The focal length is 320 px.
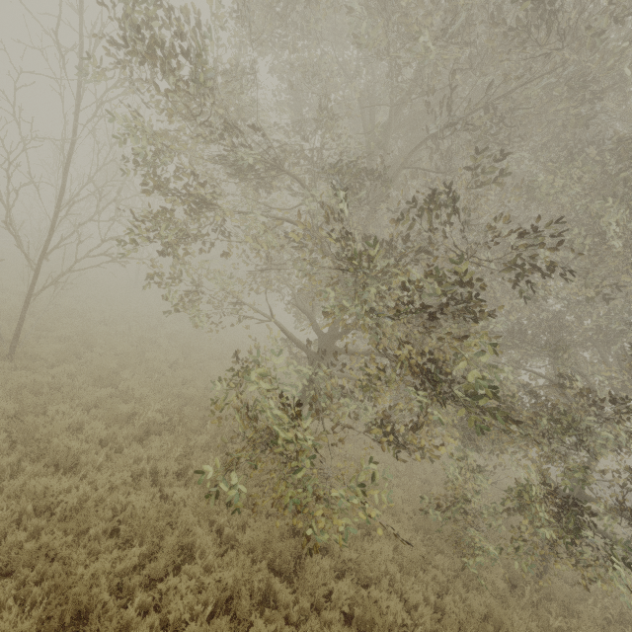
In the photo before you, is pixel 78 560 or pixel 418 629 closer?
pixel 78 560

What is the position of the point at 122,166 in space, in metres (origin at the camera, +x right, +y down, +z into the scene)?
(-13.56, -10.50, 22.19)

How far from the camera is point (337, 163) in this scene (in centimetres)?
630

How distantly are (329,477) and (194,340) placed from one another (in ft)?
40.9

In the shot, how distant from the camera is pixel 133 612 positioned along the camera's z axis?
443 cm

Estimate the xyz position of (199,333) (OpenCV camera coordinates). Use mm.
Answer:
(-6822, 1016, 18578)

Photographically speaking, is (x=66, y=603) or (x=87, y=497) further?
(x=87, y=497)

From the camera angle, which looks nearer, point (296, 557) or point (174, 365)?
point (296, 557)

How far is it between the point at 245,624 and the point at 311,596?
156 centimetres

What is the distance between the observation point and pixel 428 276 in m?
4.51

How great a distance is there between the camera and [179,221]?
6914 millimetres

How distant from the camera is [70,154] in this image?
28.2 ft

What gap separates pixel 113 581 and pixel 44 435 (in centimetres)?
367

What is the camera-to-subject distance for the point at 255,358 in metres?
5.40

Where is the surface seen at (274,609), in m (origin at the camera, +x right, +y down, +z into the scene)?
(-0.72, 5.04, 5.42)

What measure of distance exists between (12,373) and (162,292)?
1666 centimetres

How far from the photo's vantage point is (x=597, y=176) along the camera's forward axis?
657 cm

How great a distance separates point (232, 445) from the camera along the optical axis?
28.3ft

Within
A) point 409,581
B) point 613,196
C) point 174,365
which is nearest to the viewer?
point 613,196

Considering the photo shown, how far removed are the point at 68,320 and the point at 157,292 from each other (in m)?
11.0

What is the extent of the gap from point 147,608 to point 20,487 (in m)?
3.42

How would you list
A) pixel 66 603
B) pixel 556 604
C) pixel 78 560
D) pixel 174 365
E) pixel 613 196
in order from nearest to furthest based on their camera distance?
1. pixel 66 603
2. pixel 78 560
3. pixel 613 196
4. pixel 556 604
5. pixel 174 365

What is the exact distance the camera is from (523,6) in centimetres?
451
